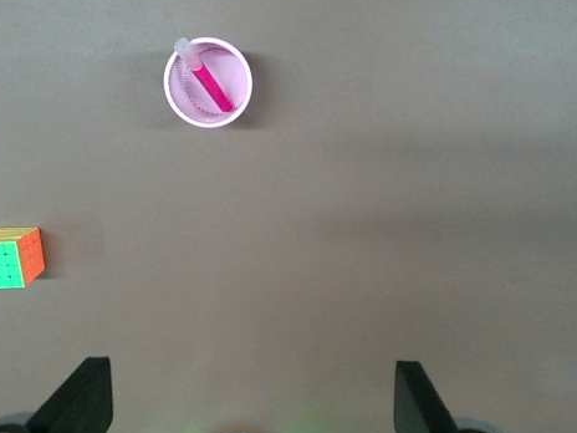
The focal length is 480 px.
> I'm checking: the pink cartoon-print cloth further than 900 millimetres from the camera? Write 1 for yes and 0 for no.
I don't see any pink cartoon-print cloth in this image.
> Give a pixel on the pink cup, and its distance along the optical axis in millimeters.
[208, 82], 523 millimetres
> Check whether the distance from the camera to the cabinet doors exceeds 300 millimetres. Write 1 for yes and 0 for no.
I don't see any cabinet doors in this image.
> Give me the range from the camera to the point at [332, 5]. No need to be exact. Use a full sentence.
From the viewpoint of this photo, the point at [332, 5] is 563 millimetres away.
> how far away is the point at [429, 83] from the camera in this shot
No need to be exact. Use a full sentence.
The point at [429, 83] lies at roughly 594 millimetres from the camera.
> Where in the image do you see the cube, and how far from the camera (in millimeters)?
[5, 258], 568 millimetres
